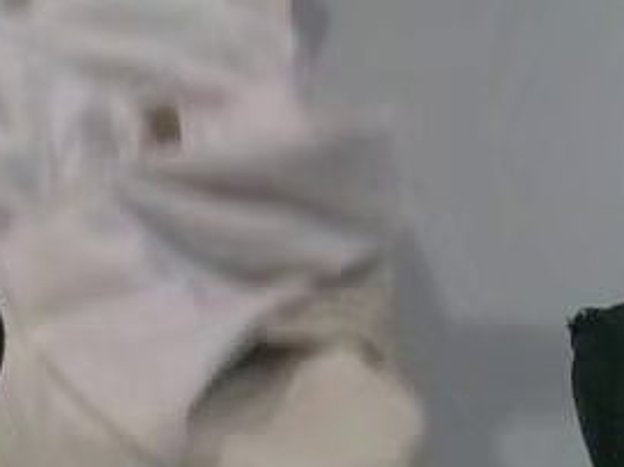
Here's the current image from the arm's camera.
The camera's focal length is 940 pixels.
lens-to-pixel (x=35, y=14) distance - 10.3 inches
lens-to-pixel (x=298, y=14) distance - 12.1 inches
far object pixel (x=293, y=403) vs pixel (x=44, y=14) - Pixel (x=44, y=14)
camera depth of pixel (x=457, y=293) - 8.4 inches
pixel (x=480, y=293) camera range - 8.3 inches
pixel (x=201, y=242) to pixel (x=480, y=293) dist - 2.6 inches
